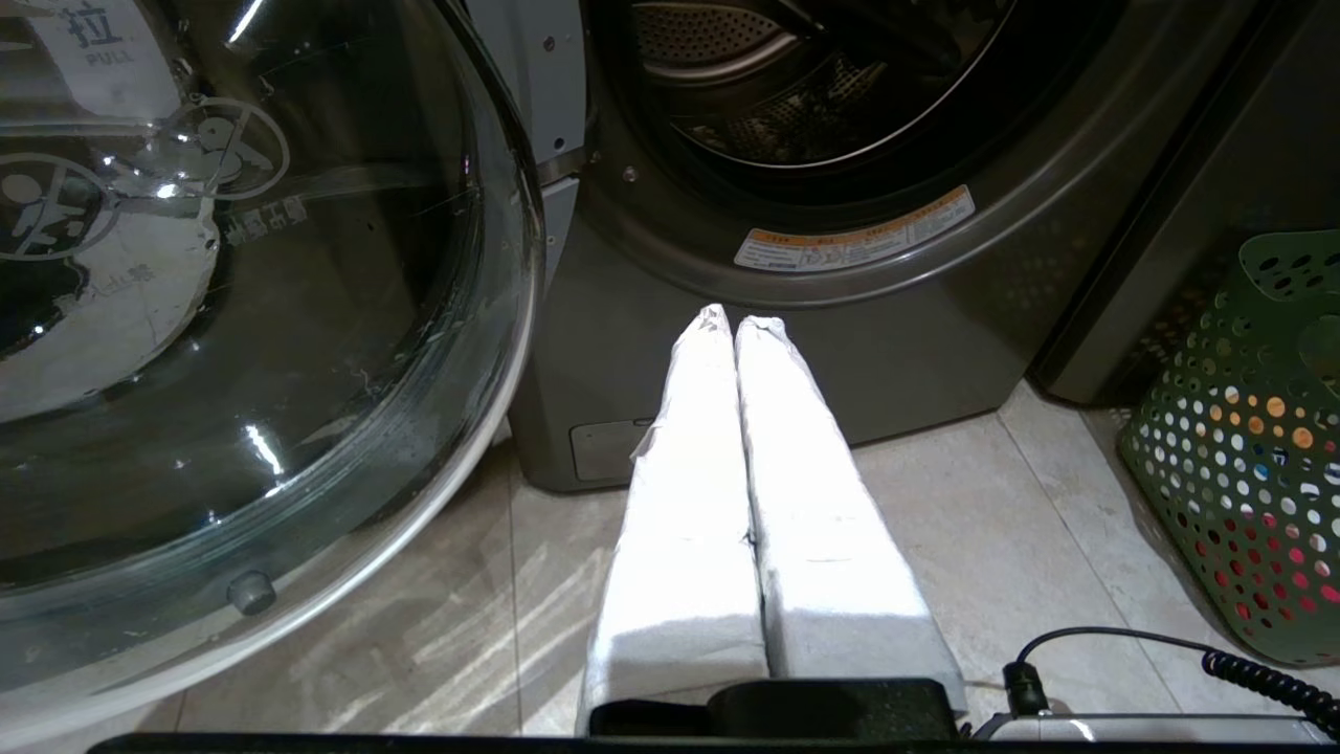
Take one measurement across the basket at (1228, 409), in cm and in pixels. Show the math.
Actual size ≈ 38.5 cm
Endpoints: (1228, 273), (1228, 628)
Apparent size = 628 - 273 = 355 px
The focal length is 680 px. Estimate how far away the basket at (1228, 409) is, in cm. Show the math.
Depth = focal length * actual size / apparent size = 680 * 38.5 / 355 = 73.7 cm
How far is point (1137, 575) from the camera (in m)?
0.786
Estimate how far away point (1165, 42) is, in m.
0.569
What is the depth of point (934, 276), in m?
0.678
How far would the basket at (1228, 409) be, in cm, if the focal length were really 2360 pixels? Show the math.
Depth = focal length * actual size / apparent size = 2360 * 38.5 / 355 = 255.9 cm
